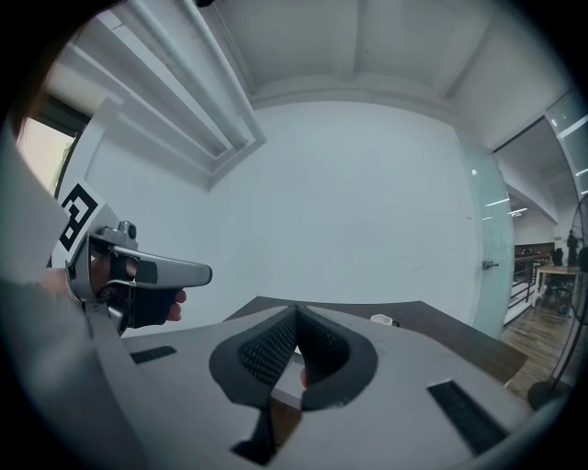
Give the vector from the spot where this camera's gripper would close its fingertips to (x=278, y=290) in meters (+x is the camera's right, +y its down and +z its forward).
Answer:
(-0.116, 0.339, 0.825)

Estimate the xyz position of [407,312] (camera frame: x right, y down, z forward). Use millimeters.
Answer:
(650, 457, 621)

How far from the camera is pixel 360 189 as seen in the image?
89.6 cm

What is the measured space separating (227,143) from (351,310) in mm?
1621

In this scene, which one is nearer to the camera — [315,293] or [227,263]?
[315,293]

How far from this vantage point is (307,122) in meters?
1.00

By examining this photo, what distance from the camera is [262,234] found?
97.7 centimetres

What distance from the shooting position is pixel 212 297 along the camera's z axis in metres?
0.99

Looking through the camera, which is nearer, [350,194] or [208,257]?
[350,194]

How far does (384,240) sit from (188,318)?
1482mm

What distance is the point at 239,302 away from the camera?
974mm

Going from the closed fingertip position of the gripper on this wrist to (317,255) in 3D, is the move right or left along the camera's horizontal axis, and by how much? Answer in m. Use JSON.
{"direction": "right", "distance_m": 0.147}

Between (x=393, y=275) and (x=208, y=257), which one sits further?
(x=208, y=257)

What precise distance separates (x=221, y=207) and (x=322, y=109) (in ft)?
4.10

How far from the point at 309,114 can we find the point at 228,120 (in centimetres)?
69.6

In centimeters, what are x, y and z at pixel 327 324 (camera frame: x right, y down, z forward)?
(1.9, 5.5, 7.5)

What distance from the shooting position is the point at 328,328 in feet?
0.24

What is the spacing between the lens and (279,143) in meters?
1.01

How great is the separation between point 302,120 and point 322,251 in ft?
3.69

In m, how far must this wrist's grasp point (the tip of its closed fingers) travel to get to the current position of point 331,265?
0.83

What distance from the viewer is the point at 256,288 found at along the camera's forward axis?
0.96 m

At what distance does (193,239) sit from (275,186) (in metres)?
0.74

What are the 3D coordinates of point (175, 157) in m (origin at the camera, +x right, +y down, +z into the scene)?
(-0.865, -0.552, 0.727)

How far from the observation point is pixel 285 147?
3.294ft

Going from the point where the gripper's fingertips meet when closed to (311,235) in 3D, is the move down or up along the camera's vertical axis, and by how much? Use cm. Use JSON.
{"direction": "up", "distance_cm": 4.8}
